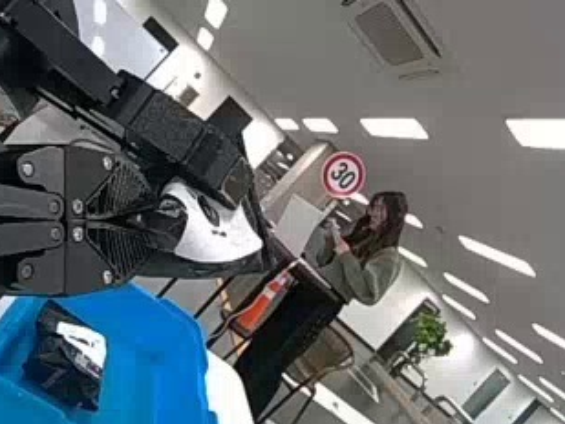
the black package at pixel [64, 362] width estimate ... 2.8 inches
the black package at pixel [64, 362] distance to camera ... 15.1 inches
